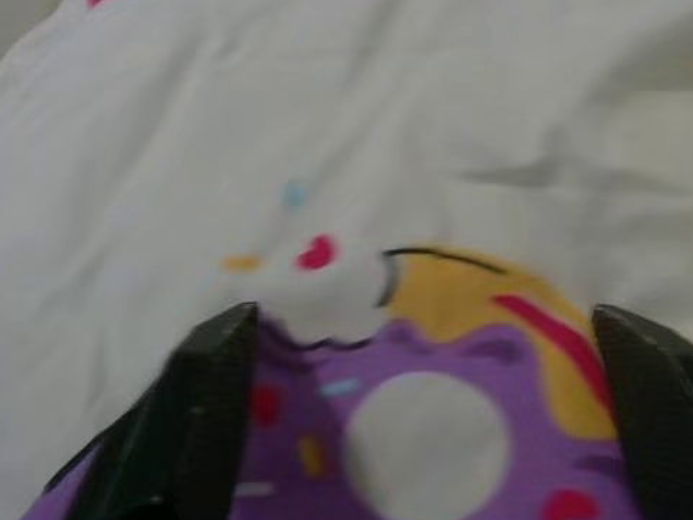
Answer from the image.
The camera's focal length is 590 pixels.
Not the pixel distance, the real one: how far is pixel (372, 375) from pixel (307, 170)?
around 66 millimeters

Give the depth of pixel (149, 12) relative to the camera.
around 224 millimeters

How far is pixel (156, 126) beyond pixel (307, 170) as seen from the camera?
around 33 millimeters

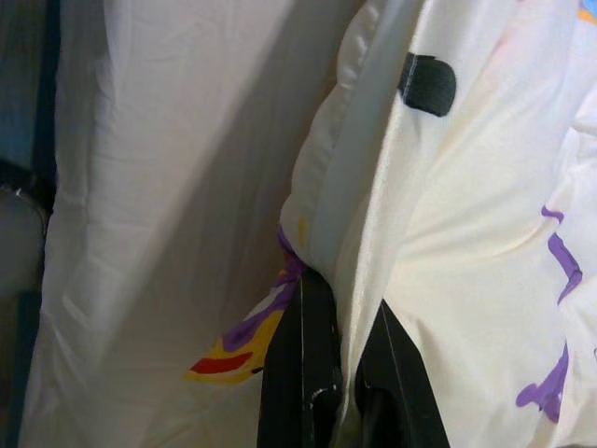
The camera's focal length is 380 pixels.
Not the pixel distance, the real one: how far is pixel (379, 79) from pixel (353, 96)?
around 7 millimeters

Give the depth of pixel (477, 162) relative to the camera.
around 128 millimeters

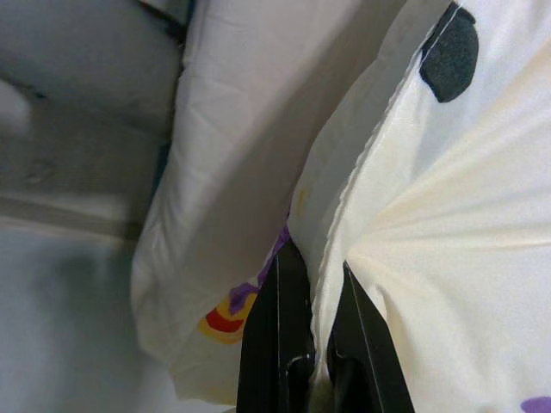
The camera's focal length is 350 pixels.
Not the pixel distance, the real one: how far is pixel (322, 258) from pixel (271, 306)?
around 15 millimeters

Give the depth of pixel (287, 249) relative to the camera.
around 83 millimeters

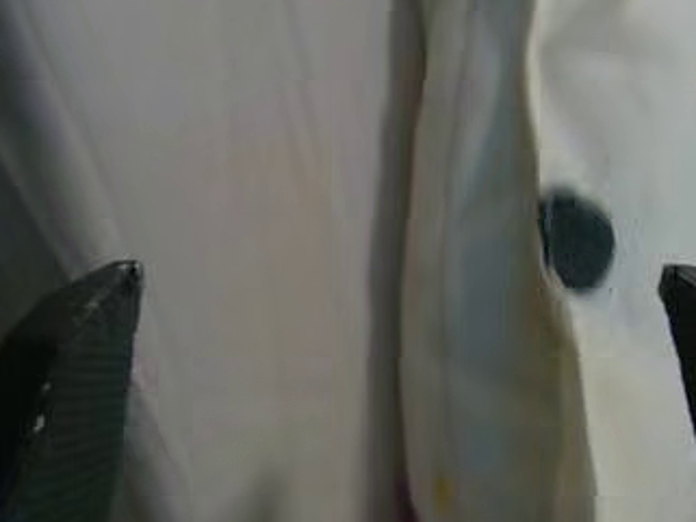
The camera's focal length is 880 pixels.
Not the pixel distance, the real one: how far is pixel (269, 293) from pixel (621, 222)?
around 84 millimeters

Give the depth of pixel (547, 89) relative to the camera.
around 195 millimeters

